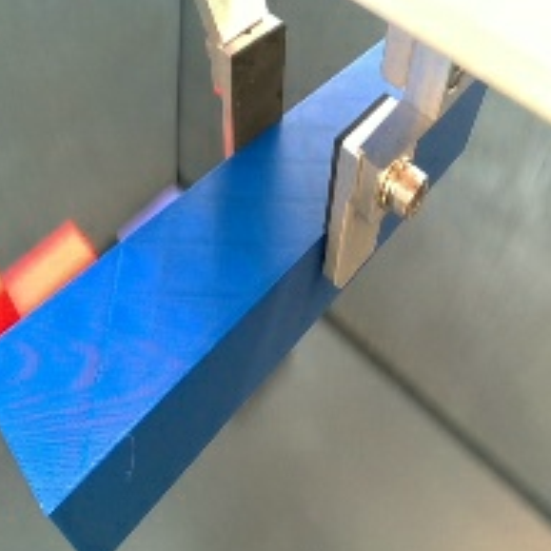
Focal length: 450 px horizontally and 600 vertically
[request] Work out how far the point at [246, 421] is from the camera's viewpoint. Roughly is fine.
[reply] 36 centimetres.
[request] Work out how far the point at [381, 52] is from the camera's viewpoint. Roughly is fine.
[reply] 20 centimetres.
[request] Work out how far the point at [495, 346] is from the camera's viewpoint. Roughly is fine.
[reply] 35 centimetres.
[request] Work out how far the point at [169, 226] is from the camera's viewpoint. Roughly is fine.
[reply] 14 centimetres.
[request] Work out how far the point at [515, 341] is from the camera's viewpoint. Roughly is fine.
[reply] 34 centimetres.
